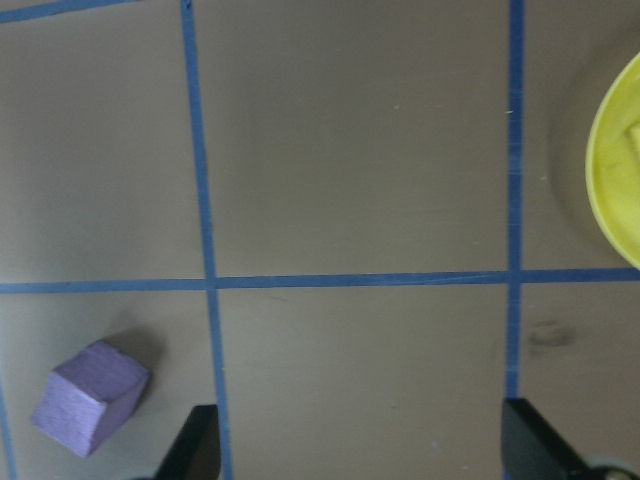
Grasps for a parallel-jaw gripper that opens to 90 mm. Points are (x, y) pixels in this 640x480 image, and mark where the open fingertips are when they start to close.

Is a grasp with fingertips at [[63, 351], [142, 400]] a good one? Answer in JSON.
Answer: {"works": true}

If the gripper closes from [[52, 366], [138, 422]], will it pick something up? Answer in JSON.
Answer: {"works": true}

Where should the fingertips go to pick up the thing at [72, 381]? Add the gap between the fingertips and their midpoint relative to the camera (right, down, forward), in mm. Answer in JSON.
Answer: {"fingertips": [[69, 351], [116, 443]], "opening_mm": 90, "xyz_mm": [-198, 136, 396]}

